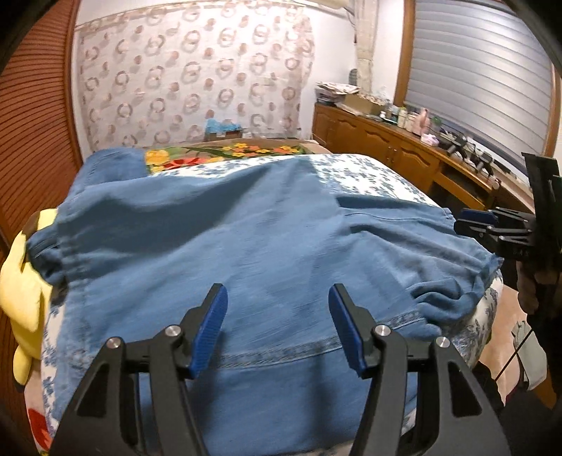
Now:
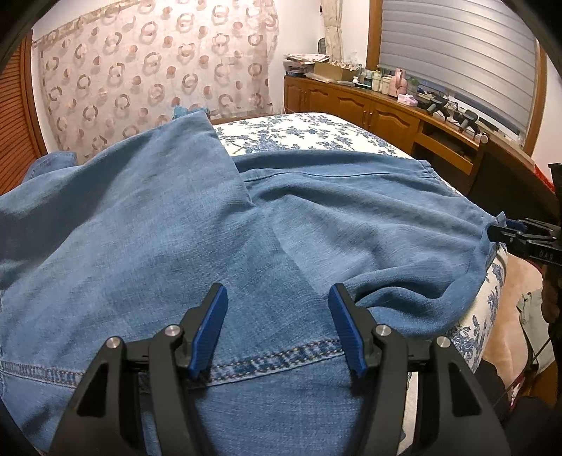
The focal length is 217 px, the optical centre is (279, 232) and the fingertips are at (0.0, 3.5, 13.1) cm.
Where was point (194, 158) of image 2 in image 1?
[309, 193]
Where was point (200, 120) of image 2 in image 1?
[308, 163]
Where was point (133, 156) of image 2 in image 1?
[257, 181]
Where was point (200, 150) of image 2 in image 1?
[313, 188]
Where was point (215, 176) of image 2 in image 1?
[328, 211]
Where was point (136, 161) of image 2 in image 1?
[260, 186]
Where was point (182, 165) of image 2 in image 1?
[300, 197]
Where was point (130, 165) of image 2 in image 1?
[255, 188]
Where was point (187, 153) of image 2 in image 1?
[303, 188]
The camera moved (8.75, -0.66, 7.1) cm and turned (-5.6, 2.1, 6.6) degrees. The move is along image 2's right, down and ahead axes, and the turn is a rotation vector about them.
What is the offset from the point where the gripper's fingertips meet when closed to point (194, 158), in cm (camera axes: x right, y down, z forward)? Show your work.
Same point in image 1: (309, 193)
Lens distortion: too large to triangulate
Depth by eye ~ 15.7 cm
Right of the camera ~ -6.9 cm
Down from the camera ~ -6.0 cm
Offset = (right, down, depth) - fingertips = (-6.9, -6.0, 15.7) - (0.0, 3.5, 13.1) = (-6.9, -9.5, 2.6) cm
Between the fingers? no
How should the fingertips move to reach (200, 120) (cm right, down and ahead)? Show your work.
Same point in image 1: (308, 163)
Lens distortion: too large to triangulate
Depth by eye ~ 17.0 cm
Right of the camera ~ -7.3 cm
Down from the camera ~ -10.4 cm
Offset = (right, down, depth) - fingertips = (-7.3, -10.4, 17.0) - (0.0, 3.5, 13.1) = (-7.3, -13.9, 3.9) cm
Between the fingers? no
